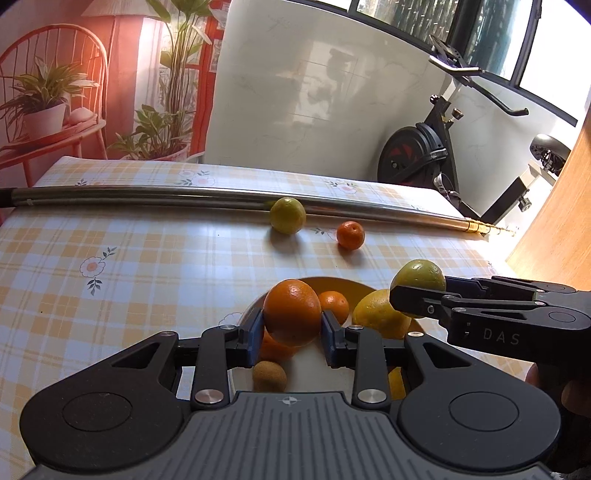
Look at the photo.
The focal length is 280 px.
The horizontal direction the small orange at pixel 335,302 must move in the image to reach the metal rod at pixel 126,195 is left.
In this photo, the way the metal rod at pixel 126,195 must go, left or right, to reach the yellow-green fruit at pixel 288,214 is right.
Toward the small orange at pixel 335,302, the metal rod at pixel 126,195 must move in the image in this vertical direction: down.
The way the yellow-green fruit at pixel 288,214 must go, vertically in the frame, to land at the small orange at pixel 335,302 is down.
